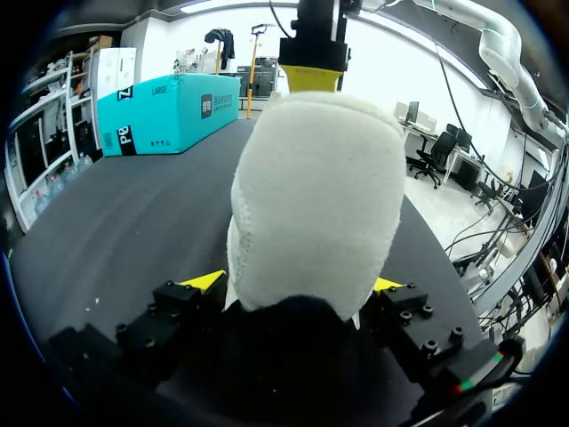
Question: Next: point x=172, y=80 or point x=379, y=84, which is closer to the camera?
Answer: Closer: point x=172, y=80

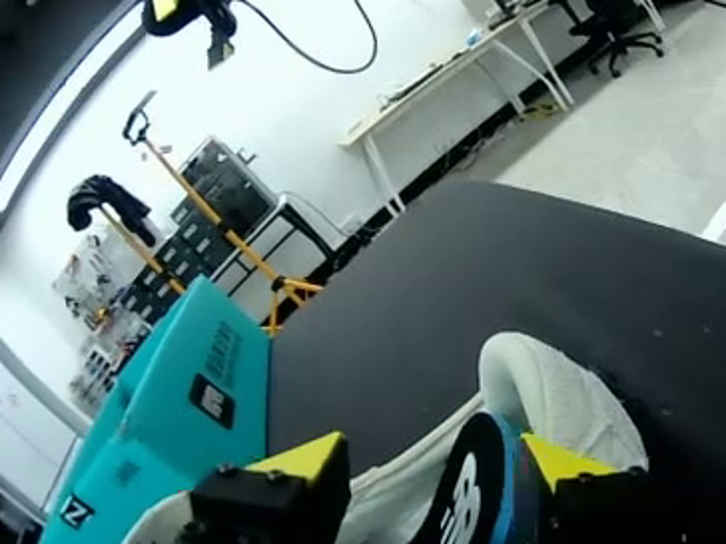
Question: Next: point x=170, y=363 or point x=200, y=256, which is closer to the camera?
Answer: Closer: point x=170, y=363

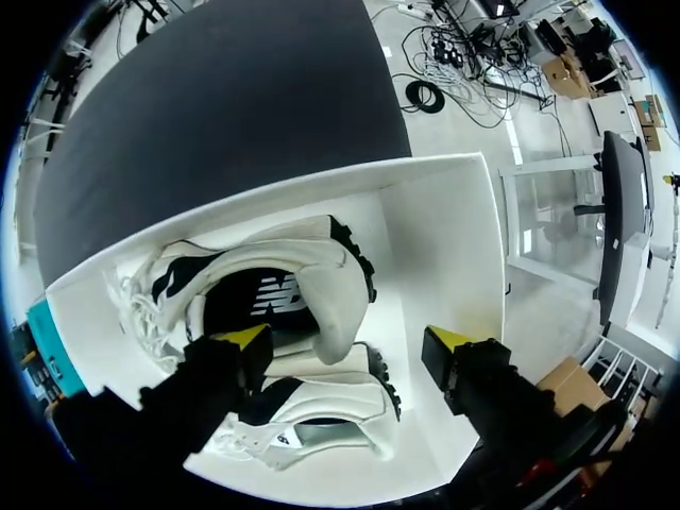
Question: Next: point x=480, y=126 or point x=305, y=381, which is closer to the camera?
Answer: Closer: point x=305, y=381

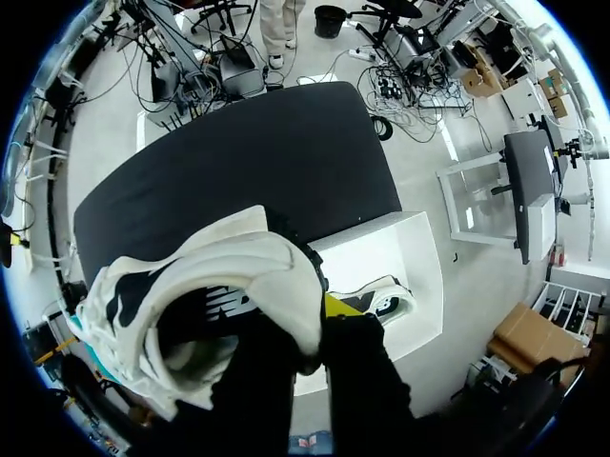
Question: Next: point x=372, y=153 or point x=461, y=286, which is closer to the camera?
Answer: Closer: point x=372, y=153

